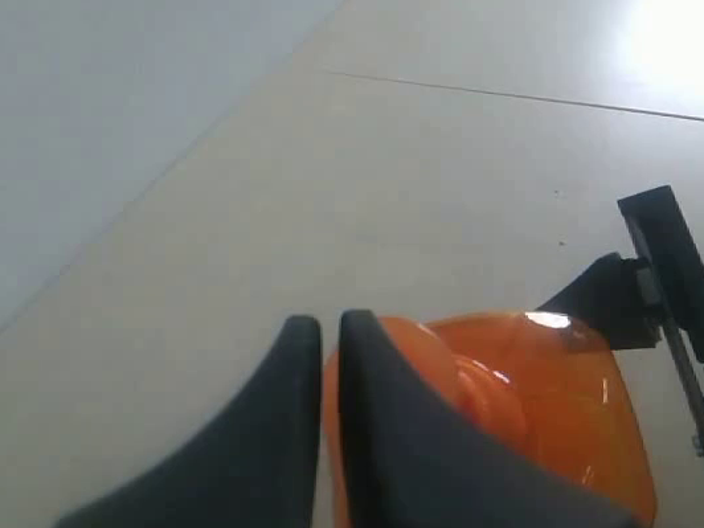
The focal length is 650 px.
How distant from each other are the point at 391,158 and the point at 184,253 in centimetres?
19.9

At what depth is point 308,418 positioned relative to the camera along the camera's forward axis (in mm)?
83

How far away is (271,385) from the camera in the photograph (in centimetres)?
9.0

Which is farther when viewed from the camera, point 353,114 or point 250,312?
point 353,114

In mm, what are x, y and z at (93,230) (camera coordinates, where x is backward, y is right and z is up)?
(-548, -220, 28)

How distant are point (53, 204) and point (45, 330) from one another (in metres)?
0.10

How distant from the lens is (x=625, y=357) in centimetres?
42.1

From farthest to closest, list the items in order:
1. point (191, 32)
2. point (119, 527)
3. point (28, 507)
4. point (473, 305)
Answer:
point (191, 32), point (473, 305), point (28, 507), point (119, 527)

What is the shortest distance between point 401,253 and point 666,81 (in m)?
0.33

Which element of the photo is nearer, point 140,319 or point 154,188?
point 140,319

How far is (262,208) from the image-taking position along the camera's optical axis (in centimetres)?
55.1

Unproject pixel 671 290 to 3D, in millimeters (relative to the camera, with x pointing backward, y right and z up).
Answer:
(-220, 105, -8)

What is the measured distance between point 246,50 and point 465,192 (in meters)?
0.29

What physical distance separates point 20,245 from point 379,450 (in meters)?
0.49

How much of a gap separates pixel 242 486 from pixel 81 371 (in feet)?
1.42

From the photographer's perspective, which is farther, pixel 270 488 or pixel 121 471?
pixel 121 471

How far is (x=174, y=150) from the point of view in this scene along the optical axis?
60.9cm

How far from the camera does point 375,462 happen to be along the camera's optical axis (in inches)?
2.85

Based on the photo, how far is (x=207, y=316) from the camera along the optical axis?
47.7 centimetres

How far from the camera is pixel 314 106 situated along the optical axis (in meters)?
0.65

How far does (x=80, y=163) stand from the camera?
20.27 inches

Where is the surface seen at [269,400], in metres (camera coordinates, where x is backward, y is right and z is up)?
(-0.086, -0.011, -0.018)

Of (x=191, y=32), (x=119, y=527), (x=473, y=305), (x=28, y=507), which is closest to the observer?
(x=119, y=527)
